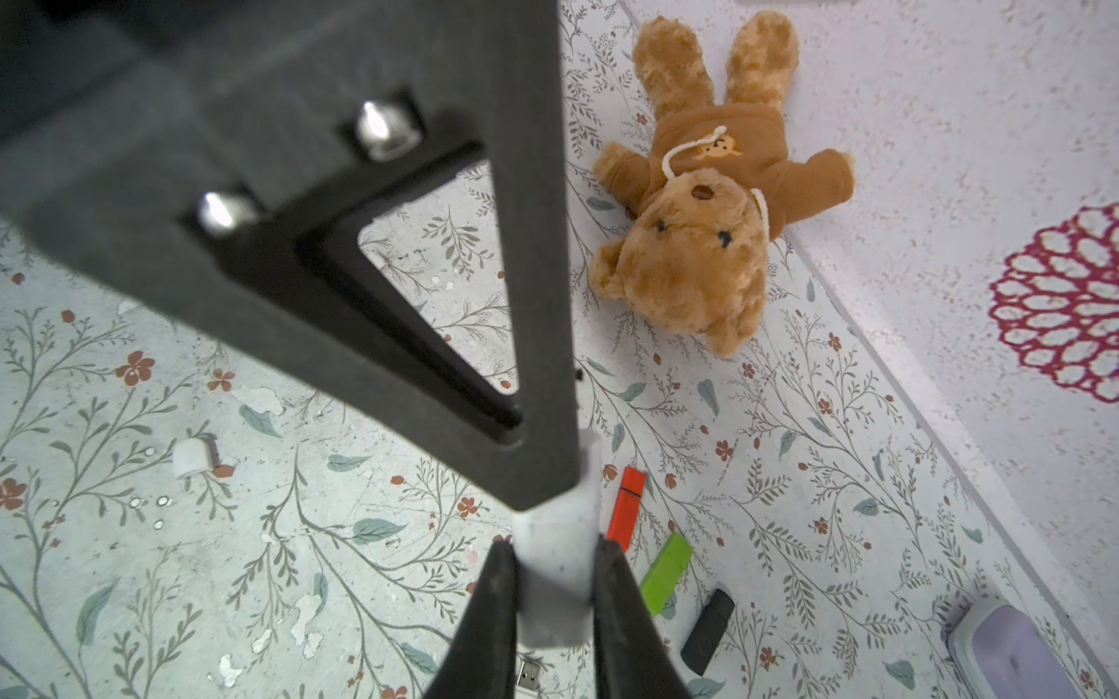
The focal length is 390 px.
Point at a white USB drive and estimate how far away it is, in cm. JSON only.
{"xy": [553, 581], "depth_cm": 9.1}
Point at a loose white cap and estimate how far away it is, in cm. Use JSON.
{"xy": [192, 459], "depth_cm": 23.1}
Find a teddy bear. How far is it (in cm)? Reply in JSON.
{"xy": [696, 242], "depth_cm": 28.9}
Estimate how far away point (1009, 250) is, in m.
0.356
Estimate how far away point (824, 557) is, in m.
0.339
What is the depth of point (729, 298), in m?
0.291
